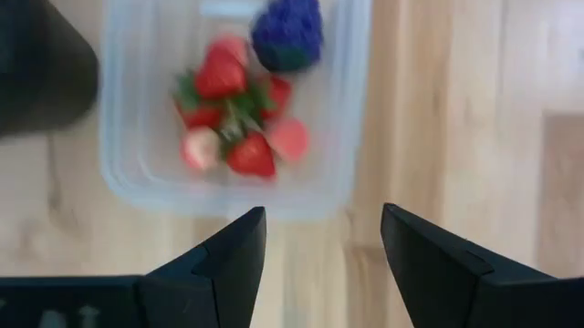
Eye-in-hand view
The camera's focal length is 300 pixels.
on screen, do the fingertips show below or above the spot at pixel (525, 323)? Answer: Above.
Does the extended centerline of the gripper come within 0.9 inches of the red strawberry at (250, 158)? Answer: No.
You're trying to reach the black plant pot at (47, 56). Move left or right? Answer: left
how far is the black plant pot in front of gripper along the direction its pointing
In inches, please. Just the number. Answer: 2.3
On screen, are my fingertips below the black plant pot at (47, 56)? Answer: Yes.
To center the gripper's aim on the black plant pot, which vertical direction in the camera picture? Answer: up
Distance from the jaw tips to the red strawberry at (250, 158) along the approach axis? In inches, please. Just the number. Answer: 3.5
